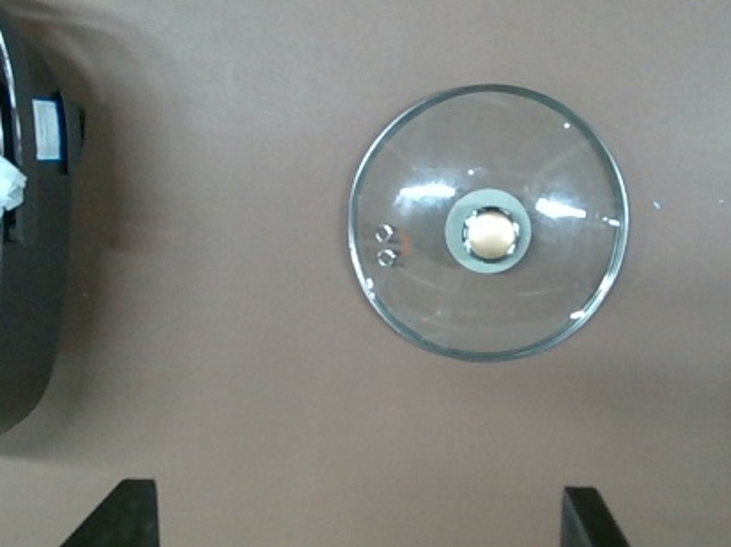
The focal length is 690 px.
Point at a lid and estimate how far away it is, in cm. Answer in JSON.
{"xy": [487, 220], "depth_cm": 54.0}
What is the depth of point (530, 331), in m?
0.614
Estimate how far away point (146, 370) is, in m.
0.630
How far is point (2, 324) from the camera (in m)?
0.480
